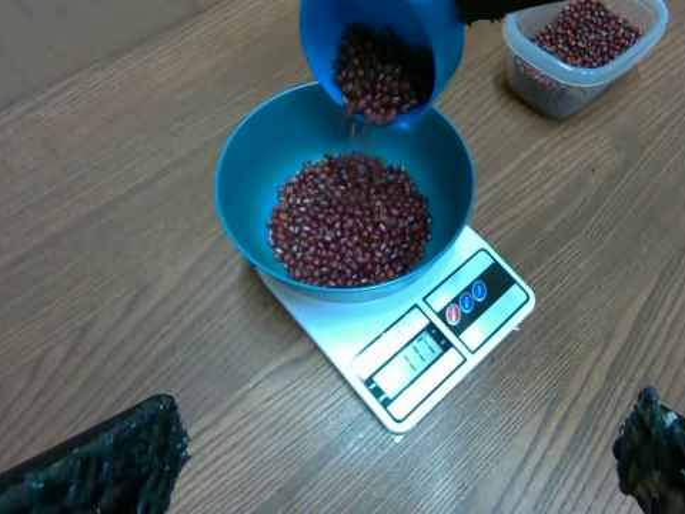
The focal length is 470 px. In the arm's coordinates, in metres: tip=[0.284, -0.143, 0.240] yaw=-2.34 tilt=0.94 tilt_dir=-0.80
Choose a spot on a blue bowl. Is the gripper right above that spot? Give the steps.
Blue bowl: at (293, 129)
Spot straight below the gripper: (390, 478)
Offset right in the image: about -0.083 m
Offset up in the image: about 0.232 m
Image right, in the arm's axes = (cos(yaw), sin(yaw)) = (cos(-2.34), sin(-2.34)) = (-0.696, -0.718)
Image up, in the arm's axes = (-sin(yaw), cos(yaw)) = (0.718, -0.696)
Move = offset right * image right + offset up * image up = -0.083 * (-0.696, -0.718) + 0.232 * (0.718, -0.696) = (0.224, -0.102) m
New position = tip + move = (0.284, -0.143) + (0.224, -0.102) = (0.508, -0.245) m
Distance to move = sqrt(0.224^2 + (-0.102)^2) = 0.246 m
Lined up (within 0.02 m)? 0.246 >= 0.02, so no
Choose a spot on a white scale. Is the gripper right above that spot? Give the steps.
White scale: at (404, 341)
Spot straight below the gripper: (390, 478)
Offset right in the image: about 0.006 m
Offset up in the image: about 0.090 m
Image right, in the arm's axes = (cos(yaw), sin(yaw)) = (cos(-2.34), sin(-2.34)) = (-0.696, -0.718)
Image up, in the arm's axes = (-sin(yaw), cos(yaw)) = (0.718, -0.696)
Move = offset right * image right + offset up * image up = 0.006 * (-0.696, -0.718) + 0.090 * (0.718, -0.696) = (0.060, -0.067) m
New position = tip + move = (0.284, -0.143) + (0.060, -0.067) = (0.344, -0.210) m
Distance to move = sqrt(0.060^2 + (-0.067)^2) = 0.090 m
Lined up (within 0.02 m)? 0.090 >= 0.02, so no
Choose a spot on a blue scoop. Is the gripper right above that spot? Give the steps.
Blue scoop: at (435, 20)
Spot straight below the gripper: (390, 478)
Offset right in the image: about 0.011 m
Offset up in the image: about 0.172 m
Image right, in the arm's axes = (cos(yaw), sin(yaw)) = (cos(-2.34), sin(-2.34)) = (-0.696, -0.718)
Image up, in the arm's axes = (-sin(yaw), cos(yaw)) = (0.718, -0.696)
Move = offset right * image right + offset up * image up = 0.011 * (-0.696, -0.718) + 0.172 * (0.718, -0.696) = (0.116, -0.128) m
New position = tip + move = (0.284, -0.143) + (0.116, -0.128) = (0.400, -0.271) m
Distance to move = sqrt(0.116^2 + (-0.128)^2) = 0.173 m
Lined up (within 0.02 m)? 0.173 >= 0.02, so no
